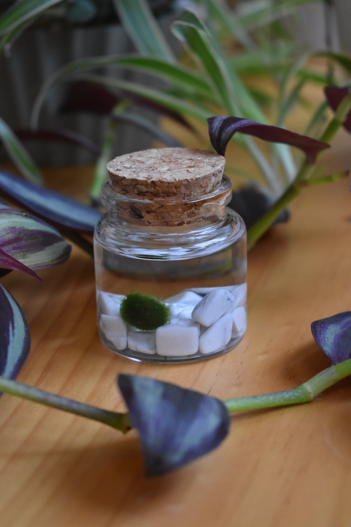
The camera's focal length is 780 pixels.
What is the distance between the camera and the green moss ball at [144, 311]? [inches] I'd estimate 9.5 in.
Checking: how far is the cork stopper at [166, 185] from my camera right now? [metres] It's roughly 0.227 m from the lens.
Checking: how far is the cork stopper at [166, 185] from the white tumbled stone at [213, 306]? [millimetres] 41 mm
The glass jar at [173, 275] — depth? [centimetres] Around 24.4 cm.
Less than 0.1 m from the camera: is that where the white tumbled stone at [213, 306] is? No.
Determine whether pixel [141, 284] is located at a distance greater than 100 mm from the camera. Yes.
